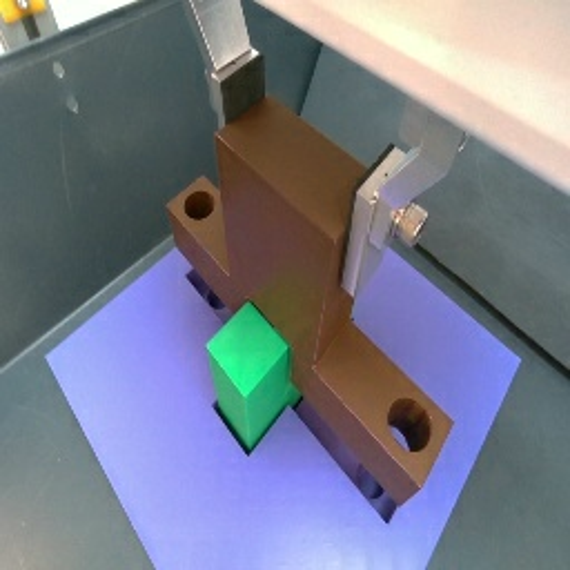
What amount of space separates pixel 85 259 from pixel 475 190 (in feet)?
1.17

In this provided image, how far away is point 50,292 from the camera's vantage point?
28.7 cm

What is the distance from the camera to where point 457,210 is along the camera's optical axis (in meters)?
0.33

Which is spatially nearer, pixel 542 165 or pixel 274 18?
pixel 542 165

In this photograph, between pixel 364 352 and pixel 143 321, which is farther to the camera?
pixel 143 321

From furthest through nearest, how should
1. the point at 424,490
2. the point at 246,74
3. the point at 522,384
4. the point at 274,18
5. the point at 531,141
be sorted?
the point at 274,18, the point at 522,384, the point at 424,490, the point at 246,74, the point at 531,141

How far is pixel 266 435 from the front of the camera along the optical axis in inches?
8.21

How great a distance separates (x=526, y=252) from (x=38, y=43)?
402 millimetres

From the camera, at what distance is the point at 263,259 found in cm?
15.3

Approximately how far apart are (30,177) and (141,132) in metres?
0.09

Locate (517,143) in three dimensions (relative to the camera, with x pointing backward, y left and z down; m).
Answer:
(-0.062, -0.043, -0.019)

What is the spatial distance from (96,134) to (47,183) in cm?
4.7

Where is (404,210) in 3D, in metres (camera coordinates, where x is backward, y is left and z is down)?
(-0.105, -0.038, -0.017)

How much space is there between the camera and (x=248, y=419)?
0.18 metres

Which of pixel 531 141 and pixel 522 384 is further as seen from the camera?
pixel 522 384

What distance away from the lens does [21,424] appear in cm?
25.8

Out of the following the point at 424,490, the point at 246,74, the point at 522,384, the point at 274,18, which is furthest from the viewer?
the point at 274,18

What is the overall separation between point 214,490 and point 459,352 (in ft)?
0.57

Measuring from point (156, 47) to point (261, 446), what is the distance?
0.830 ft

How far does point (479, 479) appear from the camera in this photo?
253mm

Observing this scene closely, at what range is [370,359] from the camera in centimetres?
17.2

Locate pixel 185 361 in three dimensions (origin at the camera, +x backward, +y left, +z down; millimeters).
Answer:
(-229, 61, 38)

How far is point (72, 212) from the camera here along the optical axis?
0.929 feet
